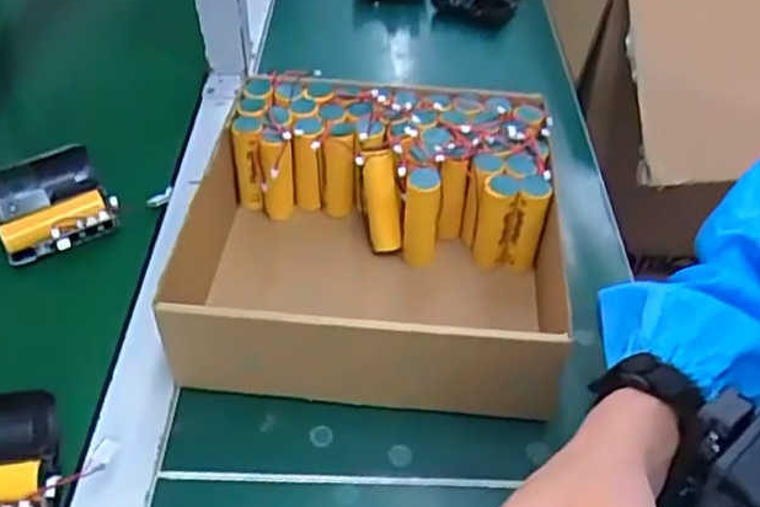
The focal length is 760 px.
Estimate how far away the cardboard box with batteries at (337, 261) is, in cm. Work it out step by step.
Edge pixels: (154, 298), (569, 298)
Real size ≈ 27.8 cm
Apparent size = 569 − 154 = 415 px
Distance from the camera = focal length × real size ÷ apparent size = 760 × 27.8 ÷ 415 = 50.9 cm
